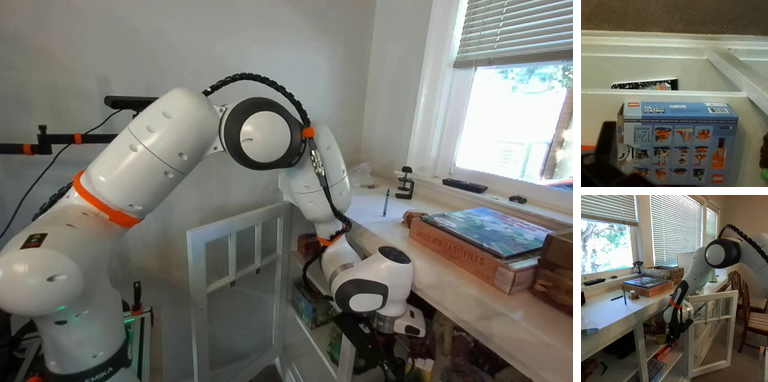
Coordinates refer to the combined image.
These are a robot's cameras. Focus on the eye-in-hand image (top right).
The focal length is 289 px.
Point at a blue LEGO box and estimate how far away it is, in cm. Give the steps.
Pixel: (688, 147)
Edge pixels: (676, 185), (678, 101)
Span in pixels = √((678 − 676)² + (185 − 101)²) = 84 px
True span ≈ 14.9 cm
Depth = focal length × true span / span in pixels = 289 × 14.9 / 84 = 51.3 cm
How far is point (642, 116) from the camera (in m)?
0.462
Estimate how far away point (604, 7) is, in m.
0.838
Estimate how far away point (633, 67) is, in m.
0.786
